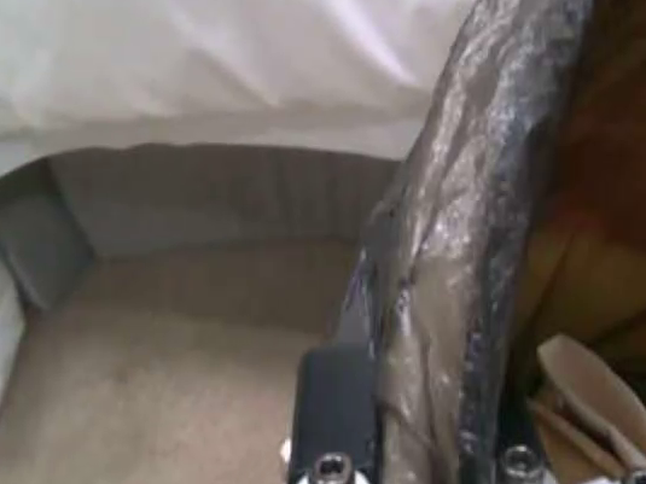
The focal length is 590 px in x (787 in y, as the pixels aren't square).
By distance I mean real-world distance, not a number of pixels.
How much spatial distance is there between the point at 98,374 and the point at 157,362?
0.074 meters

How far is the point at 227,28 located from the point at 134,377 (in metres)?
0.378

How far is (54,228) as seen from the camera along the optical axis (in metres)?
0.749

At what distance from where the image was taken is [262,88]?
476 mm

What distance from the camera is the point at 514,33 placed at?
10.9cm

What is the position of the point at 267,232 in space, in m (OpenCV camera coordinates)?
(-0.070, -0.008, 0.757)

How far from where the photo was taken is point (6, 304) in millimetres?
715

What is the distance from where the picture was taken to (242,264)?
0.790 metres

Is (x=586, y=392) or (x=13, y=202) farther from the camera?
(x=13, y=202)

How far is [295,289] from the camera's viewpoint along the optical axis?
750mm

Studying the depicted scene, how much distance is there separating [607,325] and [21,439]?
66.4 centimetres

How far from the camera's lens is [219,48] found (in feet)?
1.536

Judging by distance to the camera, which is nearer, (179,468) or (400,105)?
(400,105)

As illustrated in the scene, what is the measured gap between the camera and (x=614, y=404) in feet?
0.666

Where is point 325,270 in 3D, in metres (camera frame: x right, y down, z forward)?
(0.004, 0.029, 0.760)

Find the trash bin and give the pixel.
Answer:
(487, 235)

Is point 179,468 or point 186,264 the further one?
point 186,264

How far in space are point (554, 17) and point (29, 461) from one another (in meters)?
0.700
